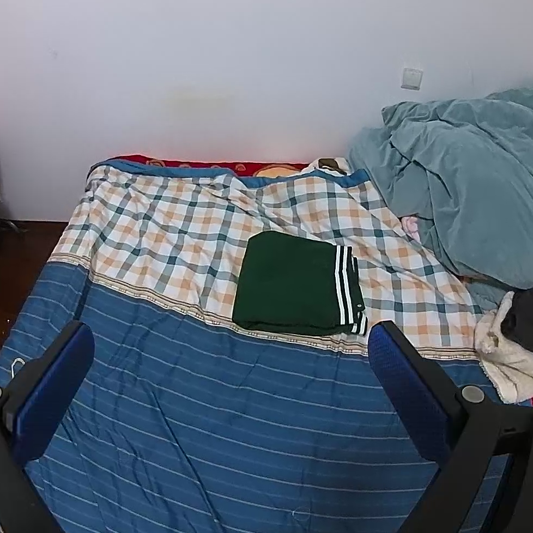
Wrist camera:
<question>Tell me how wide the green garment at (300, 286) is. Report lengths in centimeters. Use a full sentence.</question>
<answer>The real-world width of the green garment at (300, 286) is close to 32.0 centimeters.</answer>
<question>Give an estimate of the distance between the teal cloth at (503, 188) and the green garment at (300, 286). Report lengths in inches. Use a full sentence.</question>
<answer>Taking depth into account, the teal cloth at (503, 188) and the green garment at (300, 286) are 27.3 inches apart.</answer>
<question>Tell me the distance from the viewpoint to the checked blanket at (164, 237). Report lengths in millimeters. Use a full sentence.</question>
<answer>From where the picture was taken, the checked blanket at (164, 237) is about 1062 millimeters away.</answer>
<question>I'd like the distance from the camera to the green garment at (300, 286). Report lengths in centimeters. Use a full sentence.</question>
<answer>The distance from the camera to the green garment at (300, 286) is 81.9 centimeters.</answer>
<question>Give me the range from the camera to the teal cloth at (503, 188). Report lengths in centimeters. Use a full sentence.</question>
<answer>The teal cloth at (503, 188) has a depth from the camera of 74.0 centimeters.</answer>
